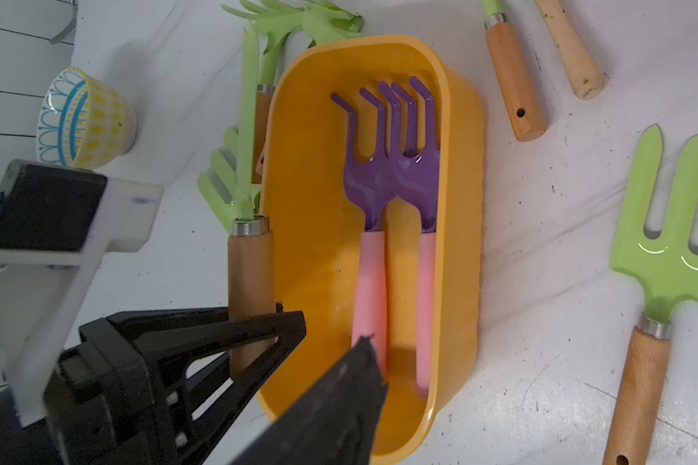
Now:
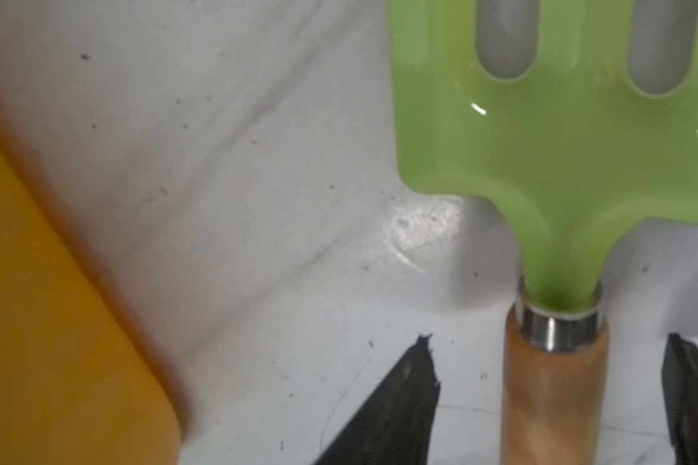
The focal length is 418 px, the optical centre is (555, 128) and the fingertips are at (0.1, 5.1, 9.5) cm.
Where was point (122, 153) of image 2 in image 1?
[513, 234]
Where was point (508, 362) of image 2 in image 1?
[631, 344]
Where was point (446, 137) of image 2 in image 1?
[627, 253]
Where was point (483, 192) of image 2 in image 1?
[636, 274]
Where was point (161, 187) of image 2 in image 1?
[520, 249]
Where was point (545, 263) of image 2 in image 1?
[654, 304]
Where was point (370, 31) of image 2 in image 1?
[612, 215]
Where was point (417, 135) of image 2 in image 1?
[620, 248]
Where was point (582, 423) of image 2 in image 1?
[654, 369]
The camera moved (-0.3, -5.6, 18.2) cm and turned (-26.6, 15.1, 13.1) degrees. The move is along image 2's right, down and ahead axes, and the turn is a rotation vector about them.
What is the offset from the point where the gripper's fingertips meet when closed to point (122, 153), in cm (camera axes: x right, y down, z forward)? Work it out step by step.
Same point in image 1: (513, 234)
Lens distortion: small
Corrected for the turn = (513, 234) rotated by (26.6, -15.1, -13.1) degrees = (400, 58)
Disparity in x = 400 - 122 = 278 px
Pixels from centre = 400 - 555 = -155 px
Depth = (focal length * move right - pixels from centre * move ahead) / disparity = (418 * (-0.3) - (-155) * 18.2) / 278 = (-125.4 - (-2821)) / 278 = 2695.6 / 278 = 9.7 cm
Right of the camera = (x - centre x) * depth / focal length = (122 - 555) * 9.7 / 418 = -10.0 cm
Down from the camera = (y - centre y) * depth / focal length = (153 - 128) * 9.7 / 418 = 0.6 cm
Offset = (right, down, depth) - fingertips = (-10.0, 0.6, 9.7) - (0.1, 5.1, 9.5) = (-10.1, -4.5, 0.2) cm
Between the fingers? no
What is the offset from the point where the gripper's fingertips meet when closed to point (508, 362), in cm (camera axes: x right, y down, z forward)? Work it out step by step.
Same point in image 1: (631, 344)
Lens distortion: small
Corrected for the turn = (631, 344) rotated by (26.6, -15.1, -13.1) degrees = (537, 124)
Disparity in y = 124 - 362 = -238 px
Pixels from centre = 124 - 128 = -4 px
Depth = (focal length * move down - pixels from centre * move ahead) / disparity = (418 * (-5.6) - (-4) * 18.2) / (-238) = (-2340.8 - (-72.8)) / (-238) = -2268 / (-238) = 9.5 cm
Right of the camera ≈ -1.1 cm
Down from the camera ≈ 5.0 cm
Offset = (right, down, depth) - fingertips = (-1.1, 5.0, 9.5) - (0.1, 5.1, 9.5) = (-1.2, -0.1, 0.0) cm
Between the fingers? yes
